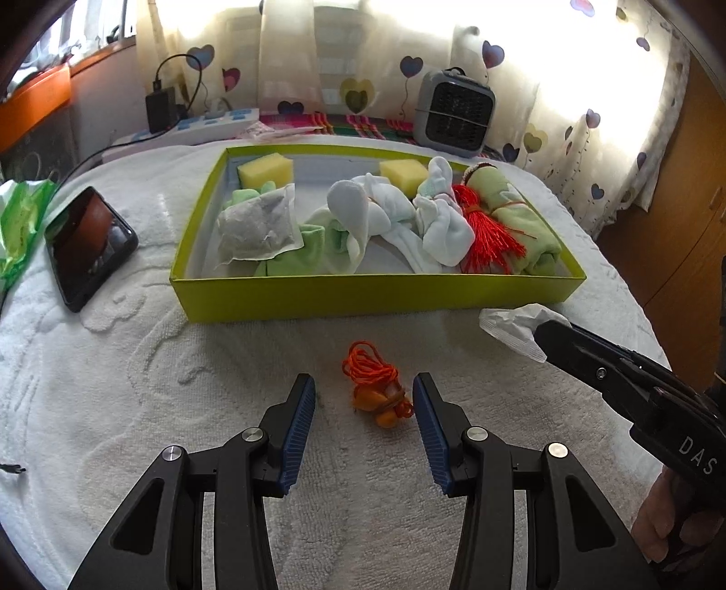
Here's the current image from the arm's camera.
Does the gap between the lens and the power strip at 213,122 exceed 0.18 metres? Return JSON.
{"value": true}
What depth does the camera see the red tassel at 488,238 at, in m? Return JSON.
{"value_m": 0.175}
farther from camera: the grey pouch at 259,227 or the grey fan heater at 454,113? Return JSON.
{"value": "grey fan heater"}
